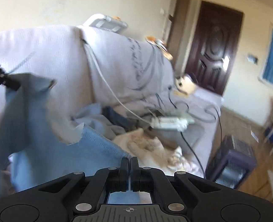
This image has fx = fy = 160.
- measured depth of pixel <151, 60>: 139 centimeters
- nearer of pixel <173, 78> and the white power strip at <172, 123>: The white power strip at <172, 123>
- more remote of pixel <241, 63> and pixel <238, 134>: Pixel <241, 63>
- pixel <192, 53> distance to camera: 330 centimeters
